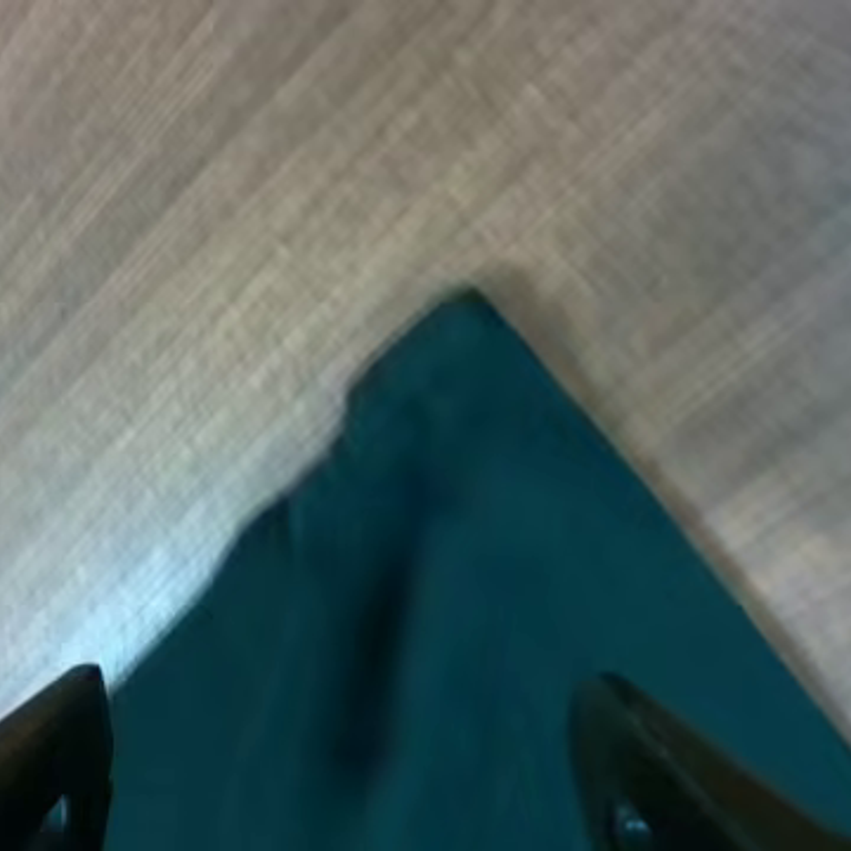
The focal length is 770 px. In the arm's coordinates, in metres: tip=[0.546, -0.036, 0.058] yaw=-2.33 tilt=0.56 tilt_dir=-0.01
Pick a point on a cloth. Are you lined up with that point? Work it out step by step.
Cloth: at (471, 568)
Going straight down, the gripper lands at: (485, 586)
Gap right in the image ≈ -0.003 m
Gap up in the image ≈ 0.004 m
Image right, in the arm's axes = (cos(yaw), sin(yaw)) = (cos(-2.33), sin(-2.33)) = (-0.688, -0.725)
Image up, in the arm's axes = (-sin(yaw), cos(yaw)) = (0.725, -0.688)
Move = gap right * image right + gap up * image up = -0.003 * (-0.688, -0.725) + 0.004 * (0.725, -0.688) = (0.005, -0.001) m
Goal = tip + move = (0.546, -0.036) + (0.005, -0.001) = (0.551, -0.037) m
Distance to move = sqrt(0.005^2 + (-0.001)^2) = 0.005 m
Lined up (within 0.02 m)? 0.005 < 0.02, so yes
